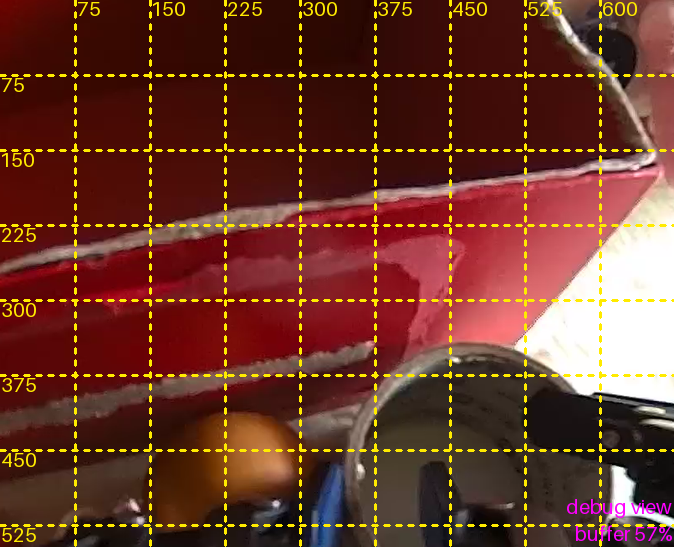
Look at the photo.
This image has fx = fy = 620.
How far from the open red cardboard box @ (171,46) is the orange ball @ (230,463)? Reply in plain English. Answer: Just about 8.4 inches.
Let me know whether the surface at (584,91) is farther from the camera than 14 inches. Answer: no
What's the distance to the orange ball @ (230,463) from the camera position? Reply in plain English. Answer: It's about 6.3 inches away.
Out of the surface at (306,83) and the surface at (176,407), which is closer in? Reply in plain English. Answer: The surface at (176,407) is closer to the camera.
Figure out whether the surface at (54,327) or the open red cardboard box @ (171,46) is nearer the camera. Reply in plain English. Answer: Should be the surface at (54,327).
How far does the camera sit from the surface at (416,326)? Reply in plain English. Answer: About 7.0 inches.
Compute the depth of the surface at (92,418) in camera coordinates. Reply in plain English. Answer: About 6.5 inches.
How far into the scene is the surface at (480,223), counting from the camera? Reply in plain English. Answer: It's roughly 5.3 inches from the lens.
